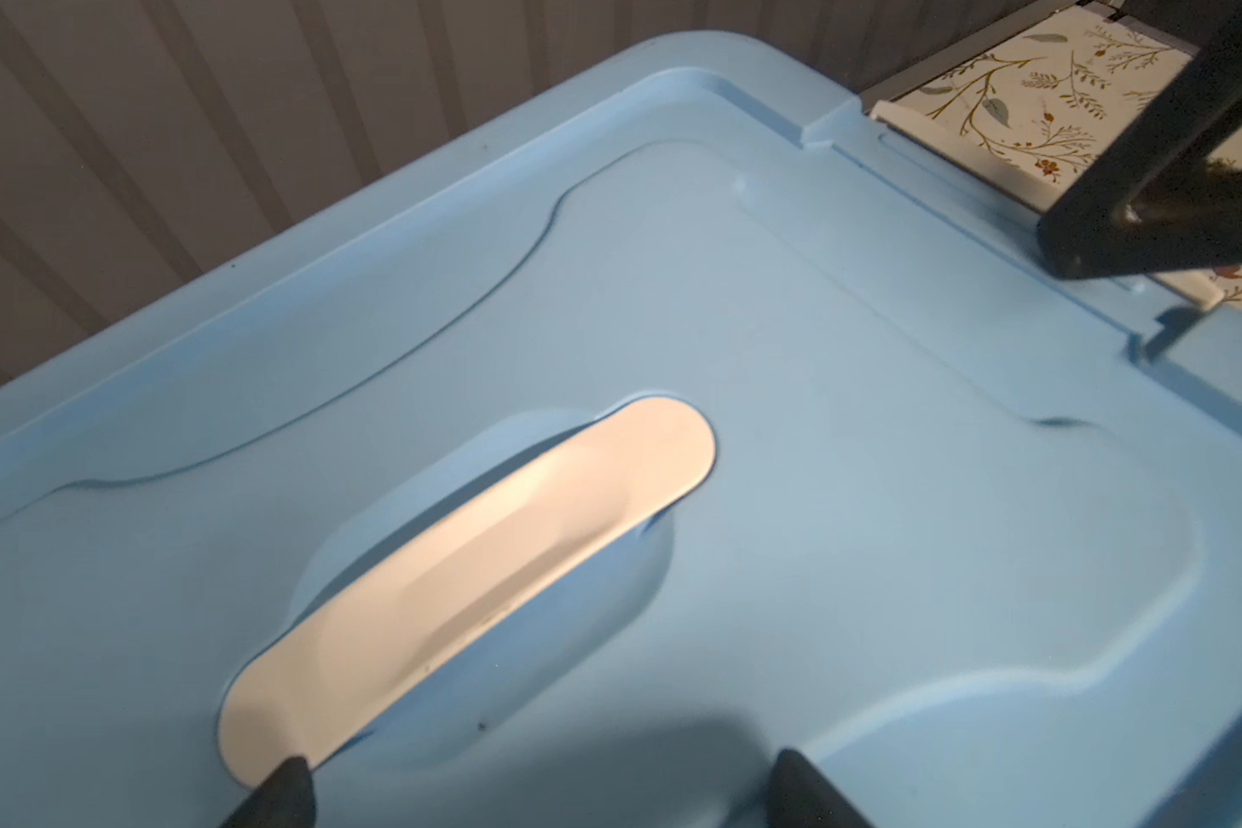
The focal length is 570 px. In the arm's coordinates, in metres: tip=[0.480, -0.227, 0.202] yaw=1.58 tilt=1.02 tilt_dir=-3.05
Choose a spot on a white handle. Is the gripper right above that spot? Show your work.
White handle: at (426, 602)
Where the gripper would land: (537, 793)
Offset right in the image ≈ -0.022 m
Offset up in the image ≈ 0.031 m
Image right, in the arm's axes = (cos(yaw), sin(yaw)) = (cos(1.58), sin(1.58)) = (-0.009, 1.000)
Image up, in the arm's axes = (-sin(yaw), cos(yaw)) = (-1.000, -0.009)
Move = offset right × image right + offset up × image up = -0.022 × (-0.009, 1.000) + 0.031 × (-1.000, -0.009) = (-0.031, -0.022) m
Goal = tip + move = (0.480, -0.227) + (-0.031, -0.022) = (0.449, -0.249) m
Distance to move = √((-0.031)² + (-0.022)²) = 0.038 m
Lined up (within 0.02 m)? 0.038 ≥ 0.02, so no
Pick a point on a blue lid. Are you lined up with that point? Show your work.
Blue lid: at (994, 577)
Where the gripper would land: (537, 793)
Offset right in the image ≈ 0.086 m
Offset up in the image ≈ 0.031 m
Image right, in the arm's axes = (cos(yaw), sin(yaw)) = (cos(1.58), sin(1.58)) = (-0.009, 1.000)
Image up, in the arm's axes = (-sin(yaw), cos(yaw)) = (-1.000, -0.009)
Move = offset right × image right + offset up × image up = 0.086 × (-0.009, 1.000) + 0.031 × (-1.000, -0.009) = (-0.032, 0.086) m
Goal = tip + move = (0.480, -0.227) + (-0.032, 0.086) = (0.448, -0.141) m
Distance to move = √((-0.032)² + 0.086²) = 0.092 m
Lined up (within 0.02 m)? 0.092 ≥ 0.02, so no
